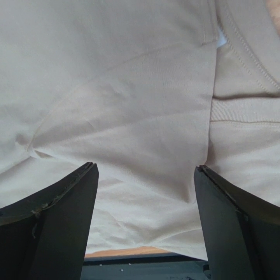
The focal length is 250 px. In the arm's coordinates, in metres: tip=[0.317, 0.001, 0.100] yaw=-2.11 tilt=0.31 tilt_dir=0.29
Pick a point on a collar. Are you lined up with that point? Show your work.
Collar: pixel (262, 64)
Spot straight below the gripper: (168, 97)
Offset right in the picture ≈ 0.068 m
Offset up in the picture ≈ 0.035 m
Picture right, in the arm's axes = (cos(yaw), sin(yaw)) = (cos(-2.11), sin(-2.11)) = (-0.513, -0.858)
Picture up, in the arm's axes = (-sin(yaw), cos(yaw)) = (0.858, -0.513)
Move = offset right × picture right + offset up × picture up = 0.068 × (-0.513, -0.858) + 0.035 × (0.858, -0.513) = (-0.005, -0.076) m
Target = tip + move = (0.317, 0.001) + (-0.005, -0.076) = (0.312, -0.075) m
Length of the move = √((-0.005)² + (-0.076)²) = 0.076 m
Lined up (within 0.02 m)? 0.076 ≥ 0.02, so no
